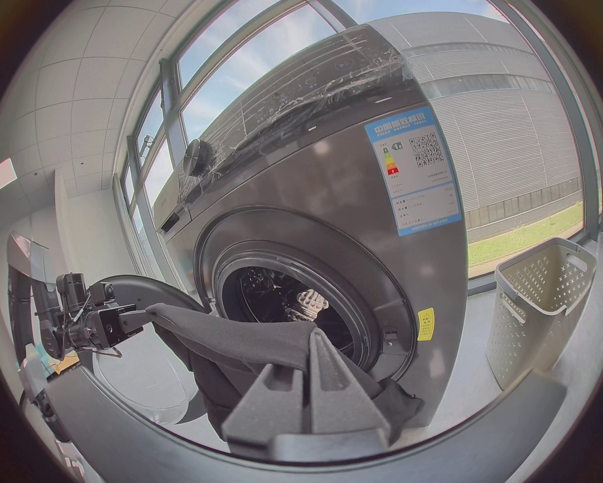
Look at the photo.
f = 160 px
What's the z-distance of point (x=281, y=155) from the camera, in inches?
6.5 in
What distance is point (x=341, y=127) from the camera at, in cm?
13.4 cm
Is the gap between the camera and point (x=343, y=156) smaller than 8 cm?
No
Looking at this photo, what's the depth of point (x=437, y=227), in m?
0.128 m
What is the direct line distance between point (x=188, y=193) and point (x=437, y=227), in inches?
13.8 in
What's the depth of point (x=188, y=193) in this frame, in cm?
24.1 cm
